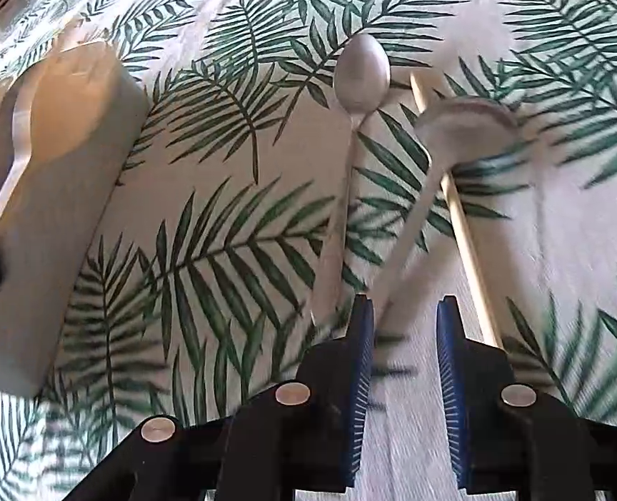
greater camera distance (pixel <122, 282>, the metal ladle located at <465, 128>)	pixel <122, 282>
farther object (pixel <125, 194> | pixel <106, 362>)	pixel <125, 194>
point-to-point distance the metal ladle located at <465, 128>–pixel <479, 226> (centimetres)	4.9
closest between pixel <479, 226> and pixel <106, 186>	pixel <479, 226>
